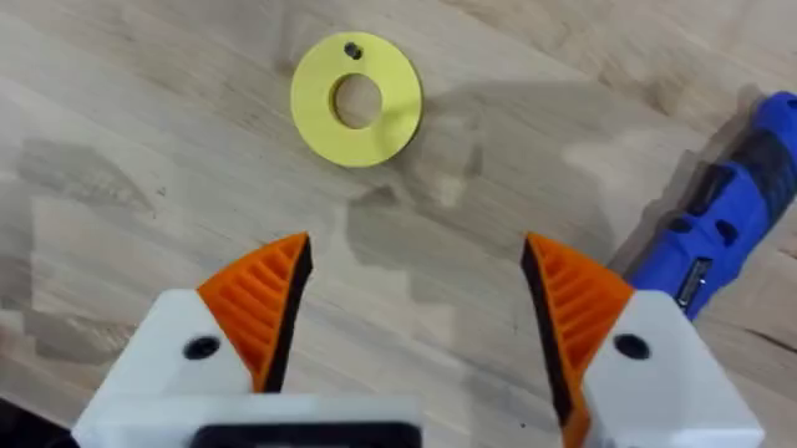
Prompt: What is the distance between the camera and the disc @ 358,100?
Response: Looks like 32.0cm.

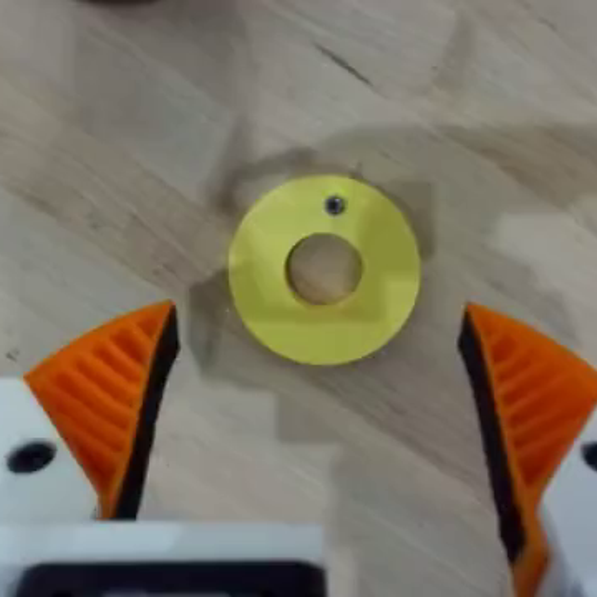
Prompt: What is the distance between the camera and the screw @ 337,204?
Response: Looks like 27.6cm.

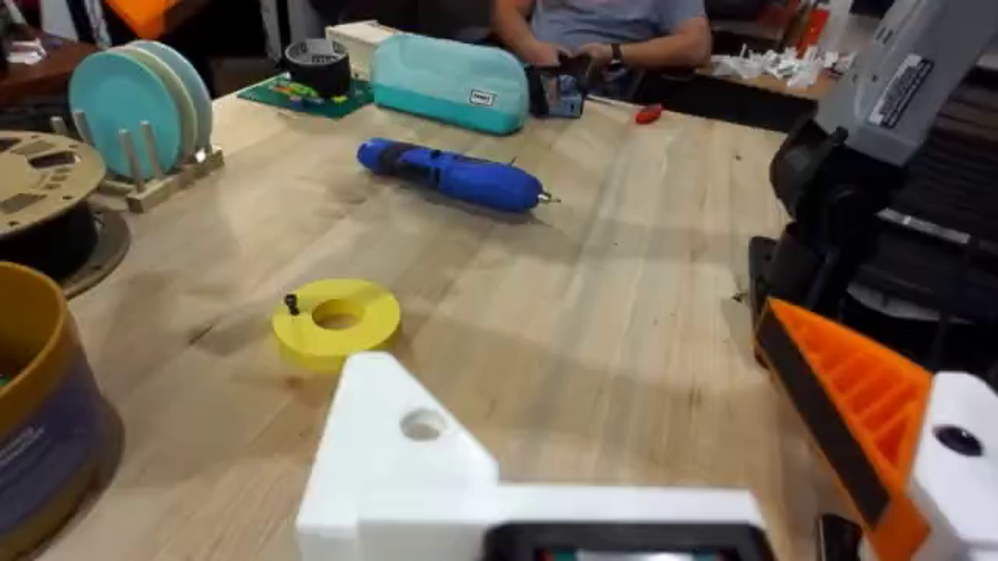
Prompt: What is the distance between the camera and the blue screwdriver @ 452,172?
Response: Looks like 58.0cm.

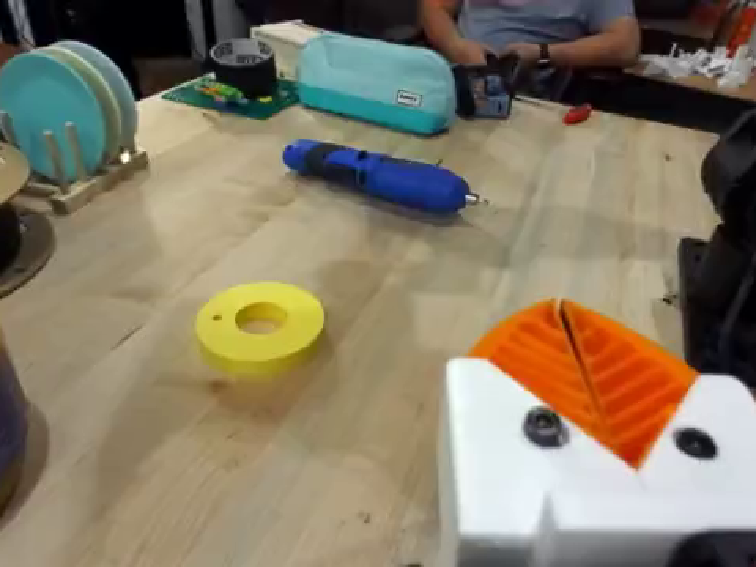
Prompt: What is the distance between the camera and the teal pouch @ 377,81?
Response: Looks like 76.1cm.

